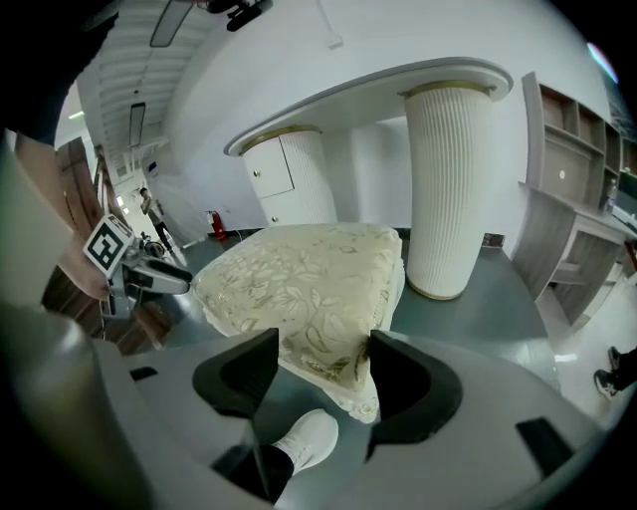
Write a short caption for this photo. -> A gripper reaches toward a fabric-covered seat in front of a white vanity table with rounded supports.
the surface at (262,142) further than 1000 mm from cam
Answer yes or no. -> no
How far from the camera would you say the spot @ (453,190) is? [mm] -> 312 mm
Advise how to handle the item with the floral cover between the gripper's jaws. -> Grip the fabric gently by its edge and move slowly so that the cover doesn't snag or tear.
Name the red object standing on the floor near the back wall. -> It looks like a fire extinguisher.
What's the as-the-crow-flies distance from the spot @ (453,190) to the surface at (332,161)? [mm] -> 740 mm
